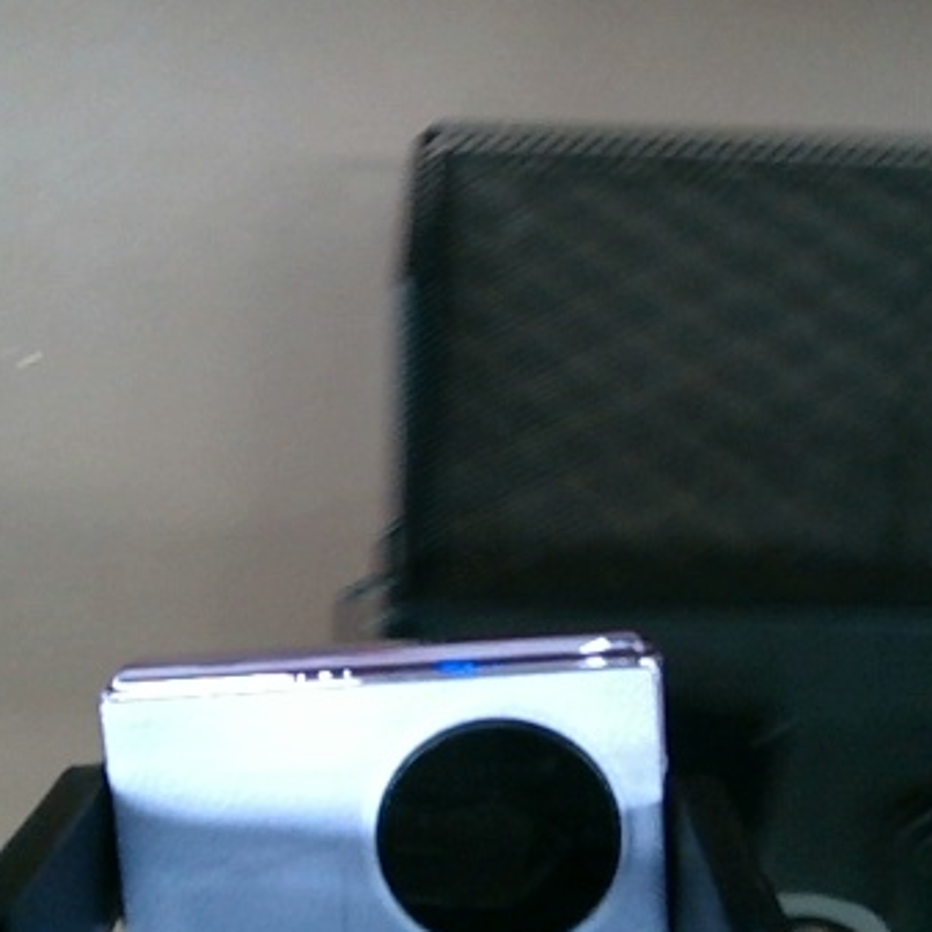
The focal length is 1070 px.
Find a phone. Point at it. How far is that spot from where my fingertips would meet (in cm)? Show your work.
Where the fingertips would meet: pixel (404, 812), depth: about 16.4 cm
Phone: pixel (391, 848), depth: about 14.5 cm
Forward = object depth - fingertip depth = 14.5 - 16.4 = -1.9 cm
Right of the fingertips: about 0.0 cm
Down from the fingertips: about -0.2 cm
Distance = sqrt(forward^2 + right^2 + down^2) = sqrt((-1.9)^2 + 0.0^2 + (-0.2)^2) = 1.9 cm
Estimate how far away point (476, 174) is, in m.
0.41
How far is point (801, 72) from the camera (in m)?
0.41
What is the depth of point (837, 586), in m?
0.43
